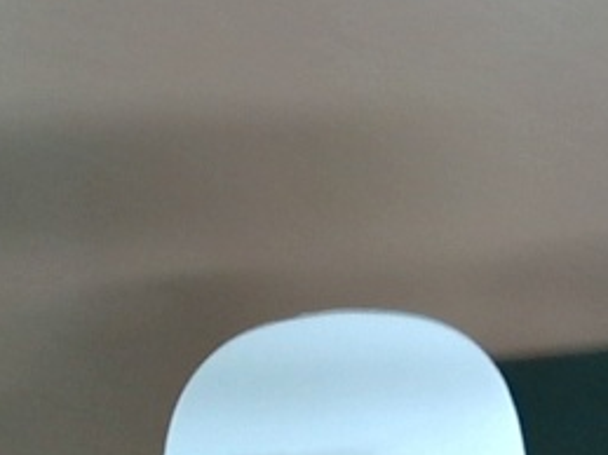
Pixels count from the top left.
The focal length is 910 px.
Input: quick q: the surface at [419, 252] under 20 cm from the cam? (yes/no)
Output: no
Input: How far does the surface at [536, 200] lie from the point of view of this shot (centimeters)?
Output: 23.4 cm
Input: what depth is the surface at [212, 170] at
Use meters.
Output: 0.238 m
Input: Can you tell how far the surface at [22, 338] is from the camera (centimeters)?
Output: 25.1 cm
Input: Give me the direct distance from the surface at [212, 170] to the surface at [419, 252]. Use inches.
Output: 2.3 in
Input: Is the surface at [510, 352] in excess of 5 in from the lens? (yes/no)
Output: yes
